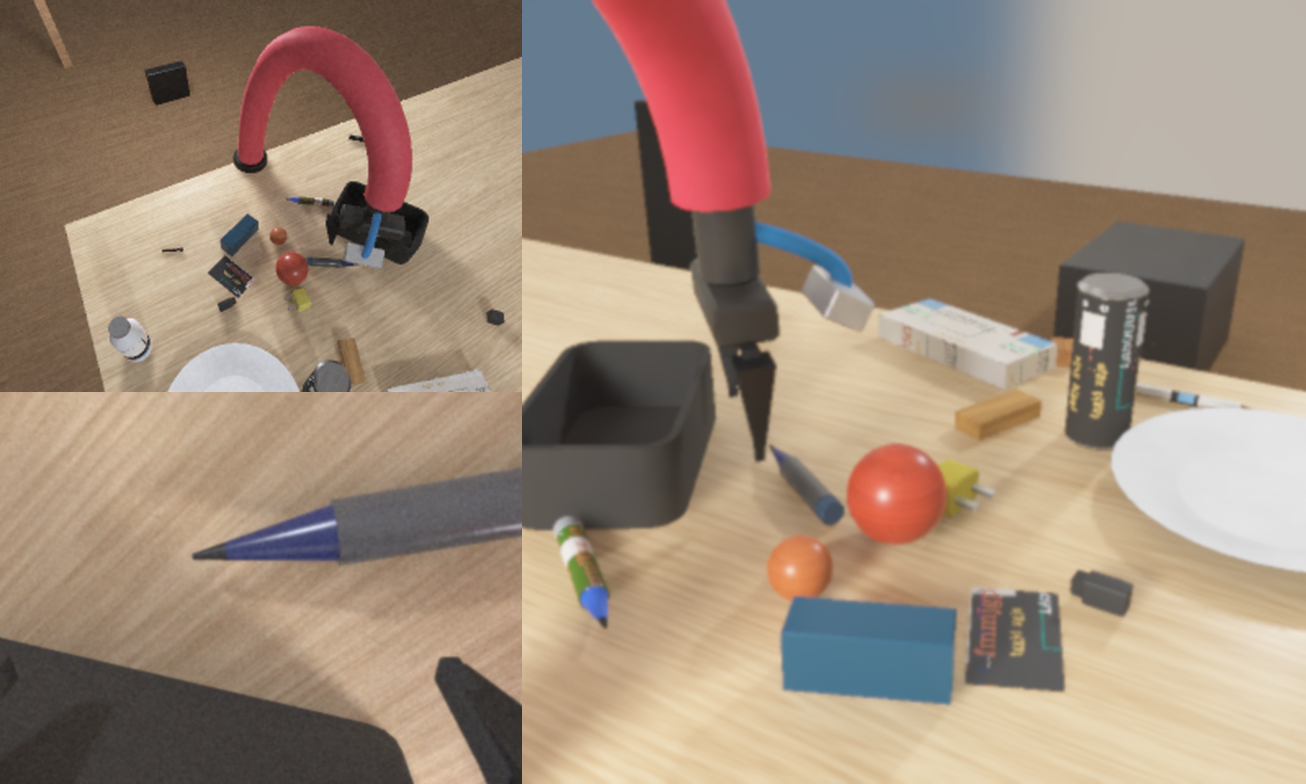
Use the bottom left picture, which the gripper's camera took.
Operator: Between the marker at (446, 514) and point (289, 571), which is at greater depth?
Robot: Point (289, 571)
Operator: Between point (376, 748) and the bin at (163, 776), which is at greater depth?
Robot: Point (376, 748)
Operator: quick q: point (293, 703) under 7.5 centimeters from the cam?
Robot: Nope
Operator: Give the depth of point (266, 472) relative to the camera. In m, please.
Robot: 0.117 meters
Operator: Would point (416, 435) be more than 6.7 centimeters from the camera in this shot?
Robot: Yep
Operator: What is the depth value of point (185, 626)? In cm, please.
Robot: 13.9 centimeters
